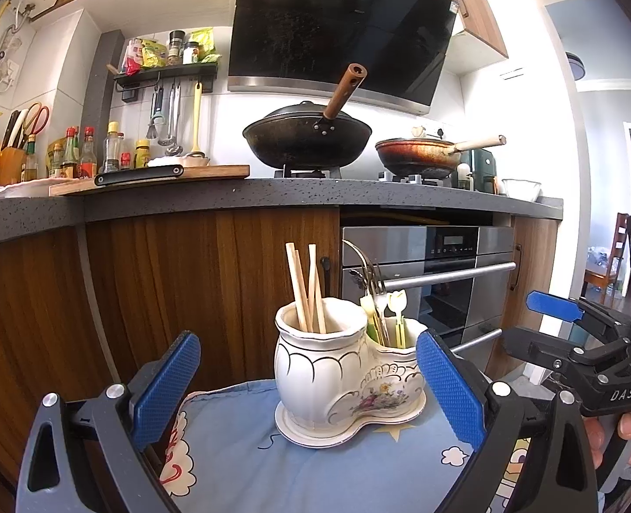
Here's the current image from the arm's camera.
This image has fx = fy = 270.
camera depth of the wooden chopsticks seen at (315,288) = 27.8 centimeters
camera depth of the blue cartoon-print cloth seen at (310,490) = 18.2 centimeters
camera depth of the point at (107,152) = 57.7 centimeters
camera depth of the point at (499,168) = 104.9 centimeters
camera depth of the white floral ceramic two-pot holder seen at (348,380) = 21.6 centimeters
camera depth of the point at (341,171) = 105.0 centimeters
the point at (89,351) depth value = 32.1 centimeters
